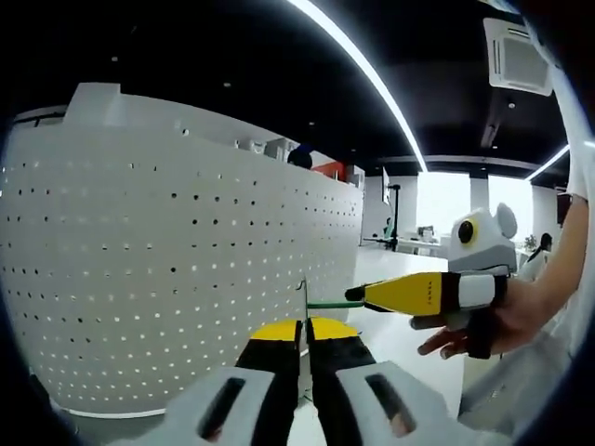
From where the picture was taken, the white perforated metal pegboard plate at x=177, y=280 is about 17.7 centimeters away.
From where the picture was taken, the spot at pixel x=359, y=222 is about 48.4 centimeters away.
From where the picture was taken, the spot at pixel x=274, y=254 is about 28.1 centimeters away.
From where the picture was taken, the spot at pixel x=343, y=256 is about 43.7 centimeters away.
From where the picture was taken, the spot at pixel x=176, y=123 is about 196.9 centimeters away.
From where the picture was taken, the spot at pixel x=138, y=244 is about 14.3 centimeters away.
